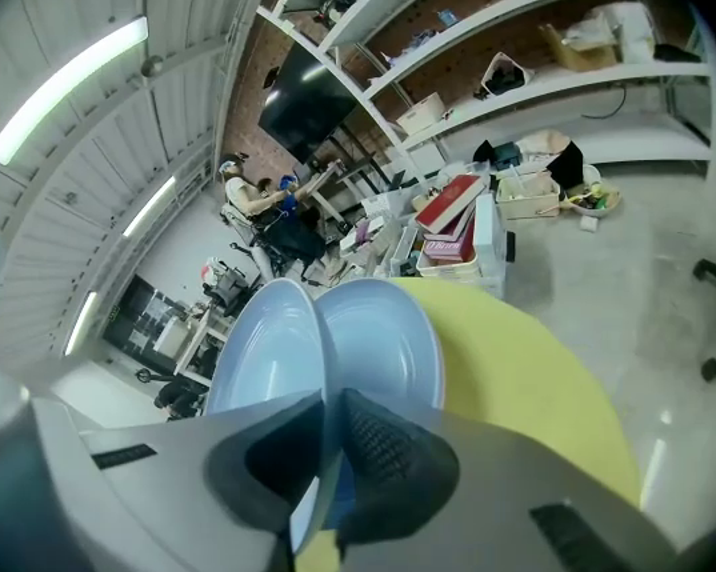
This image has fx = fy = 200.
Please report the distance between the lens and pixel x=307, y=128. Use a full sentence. Along the camera's viewing axis, pixel x=307, y=128 is 160.6 cm out.
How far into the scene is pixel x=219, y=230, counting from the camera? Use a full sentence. Relative to the camera, pixel x=219, y=230 sits at a depth of 423.2 cm.
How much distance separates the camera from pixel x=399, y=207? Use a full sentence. In this image, the depth of pixel x=399, y=207 is roughly 135.0 cm.
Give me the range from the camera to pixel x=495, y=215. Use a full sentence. In this image, the depth of pixel x=495, y=215 is roughly 61.5 cm.
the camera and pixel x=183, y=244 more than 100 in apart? yes
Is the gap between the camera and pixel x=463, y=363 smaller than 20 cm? yes
